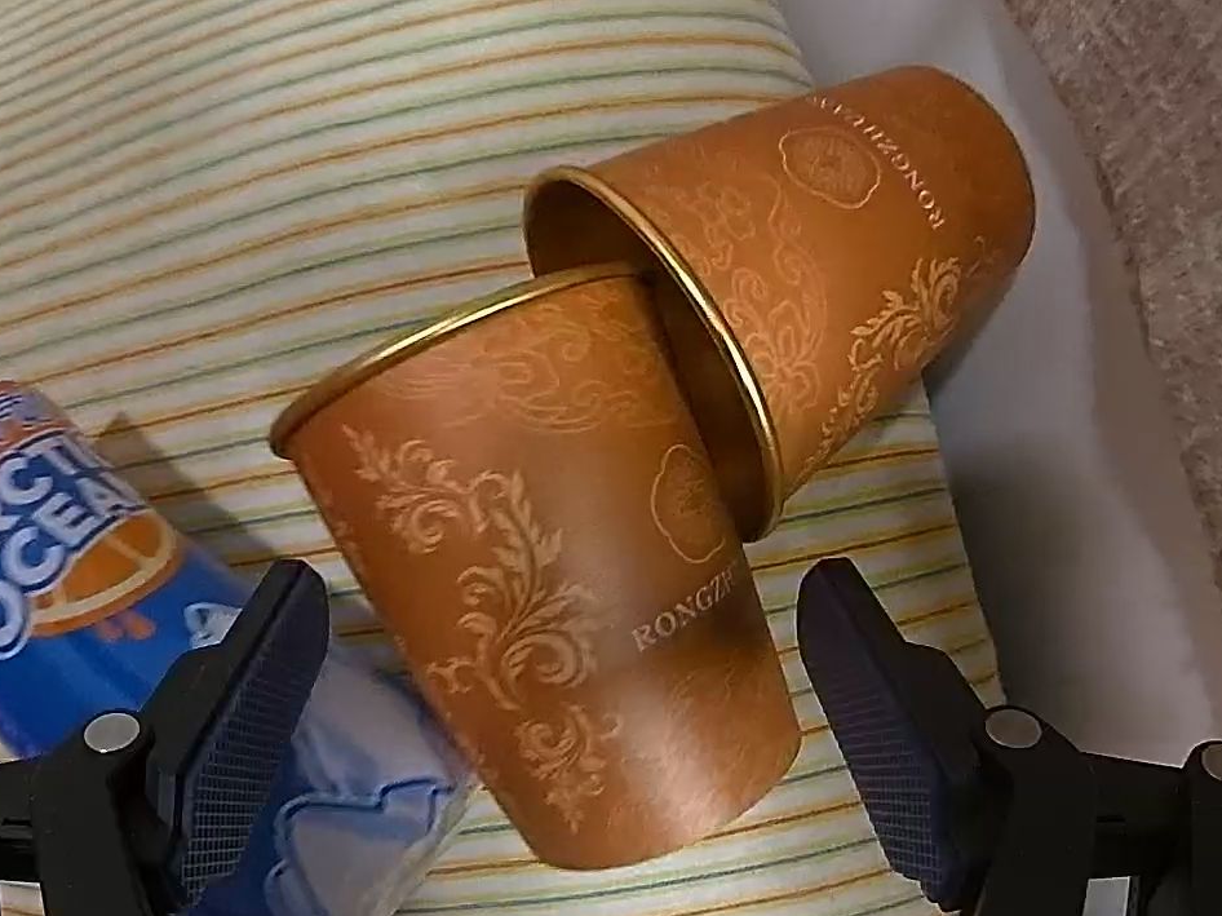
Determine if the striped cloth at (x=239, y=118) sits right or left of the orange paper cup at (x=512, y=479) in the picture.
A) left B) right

A

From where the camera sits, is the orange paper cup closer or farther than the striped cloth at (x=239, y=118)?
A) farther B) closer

B

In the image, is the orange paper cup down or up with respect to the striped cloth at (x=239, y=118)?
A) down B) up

A

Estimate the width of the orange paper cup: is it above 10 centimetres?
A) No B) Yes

A

